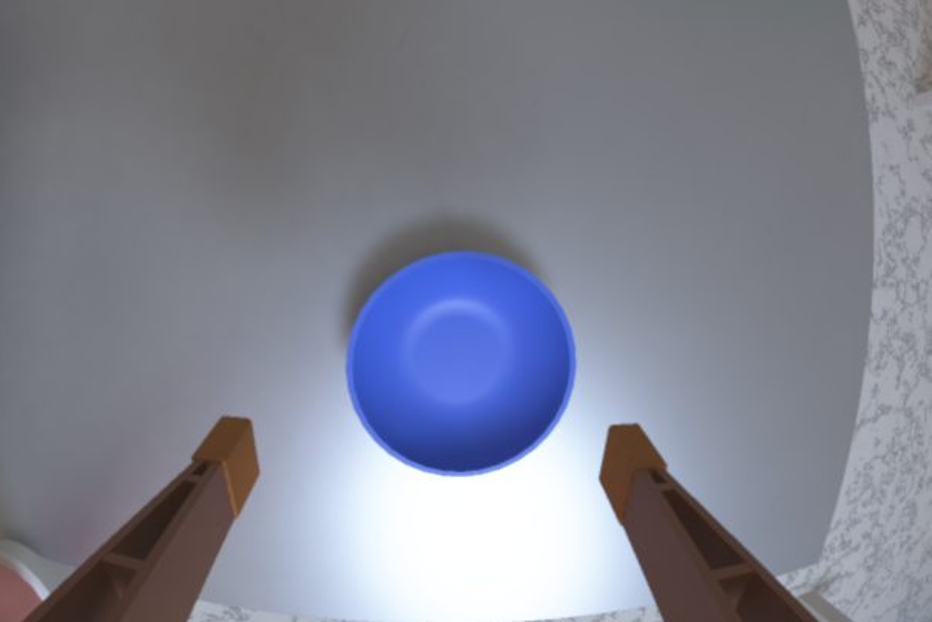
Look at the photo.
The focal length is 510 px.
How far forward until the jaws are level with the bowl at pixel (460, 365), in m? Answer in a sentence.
Ignoring sideways offset, the bowl at pixel (460, 365) is ahead of the fingertips along the gripper's pointing direction by 0.120 m.
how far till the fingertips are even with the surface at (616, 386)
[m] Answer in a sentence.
To be level with the surface at (616, 386), the gripper must still advance 0.125 m.
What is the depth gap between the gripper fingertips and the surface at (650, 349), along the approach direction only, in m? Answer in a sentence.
For the fingertips to be even with the surface at (650, 349), the arm must advance 0.130 m.
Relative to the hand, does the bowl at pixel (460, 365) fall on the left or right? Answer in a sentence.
The side of the gripper that the bowl at pixel (460, 365) is on is the right.
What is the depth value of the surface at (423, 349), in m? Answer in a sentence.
The scene depth at the surface at (423, 349) is 0.250 m.
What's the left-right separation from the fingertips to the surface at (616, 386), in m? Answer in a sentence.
The lateral move that lines the hand up with the surface at (616, 386) is 0.101 m right.
